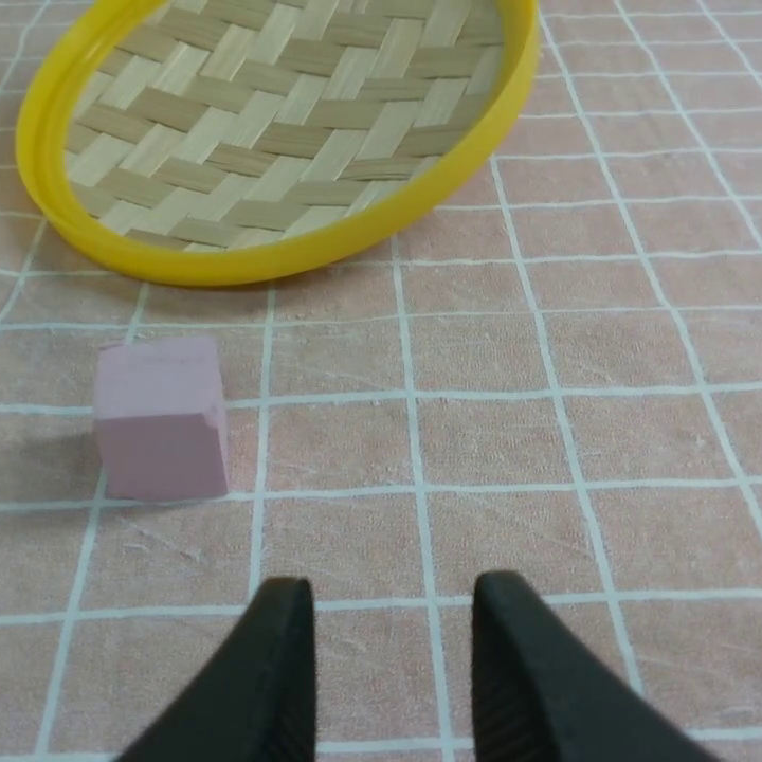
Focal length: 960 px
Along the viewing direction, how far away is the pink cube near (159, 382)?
273 millimeters
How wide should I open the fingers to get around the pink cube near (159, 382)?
35 millimeters
